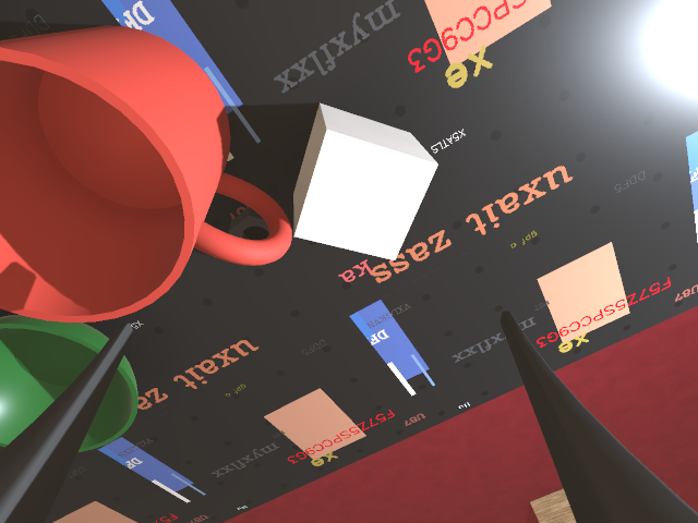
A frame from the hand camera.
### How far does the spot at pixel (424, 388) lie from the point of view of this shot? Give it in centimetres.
The range from the camera to the spot at pixel (424, 388) is 32.7 centimetres.

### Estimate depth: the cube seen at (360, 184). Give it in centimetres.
The range from the camera to the cube seen at (360, 184) is 17.9 centimetres.

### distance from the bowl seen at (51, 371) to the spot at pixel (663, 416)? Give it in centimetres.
The vector from the bowl seen at (51, 371) to the spot at pixel (663, 416) has a length of 193.9 centimetres.

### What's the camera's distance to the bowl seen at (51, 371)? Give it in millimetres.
From where the picture was taken, the bowl seen at (51, 371) is about 271 millimetres away.

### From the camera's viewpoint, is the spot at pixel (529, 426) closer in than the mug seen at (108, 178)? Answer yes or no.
no

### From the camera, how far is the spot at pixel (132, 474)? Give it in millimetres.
The estimated depth of the spot at pixel (132, 474) from the camera is 341 millimetres.

